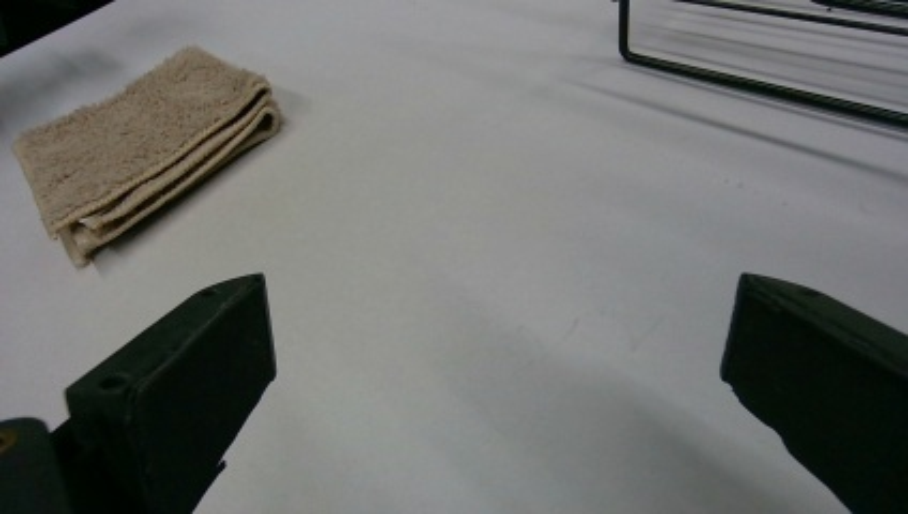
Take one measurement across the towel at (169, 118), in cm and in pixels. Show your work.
True span ~ 12.8 cm
Edge pixels: (39, 209), (242, 69)
Apparent span = sqrt((242 - 39)**2 + (209 - 69)**2) = 247 px
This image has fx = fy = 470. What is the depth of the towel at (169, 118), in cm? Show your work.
Distance = focal length * true span / apparent span = 470 * 12.8 / 247 = 24.4 cm
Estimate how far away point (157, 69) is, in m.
0.32
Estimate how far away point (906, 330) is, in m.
0.12
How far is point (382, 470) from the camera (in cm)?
13.5
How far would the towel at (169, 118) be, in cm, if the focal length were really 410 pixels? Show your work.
Distance = focal length * true span / apparent span = 410 * 12.8 / 247 = 21.2 cm
